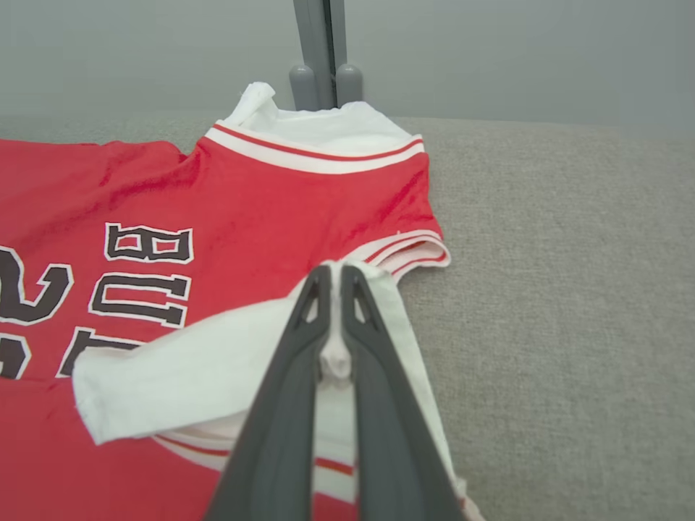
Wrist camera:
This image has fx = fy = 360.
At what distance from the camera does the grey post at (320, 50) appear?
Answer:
About 19.5 inches
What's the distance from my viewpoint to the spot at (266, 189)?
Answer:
About 8.7 inches
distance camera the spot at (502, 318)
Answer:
About 6.9 inches
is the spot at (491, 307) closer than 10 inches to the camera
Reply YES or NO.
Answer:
YES
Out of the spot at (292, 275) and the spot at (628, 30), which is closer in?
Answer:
The spot at (292, 275)
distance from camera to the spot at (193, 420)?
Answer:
About 4.8 inches
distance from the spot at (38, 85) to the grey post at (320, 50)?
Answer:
About 20.7 inches
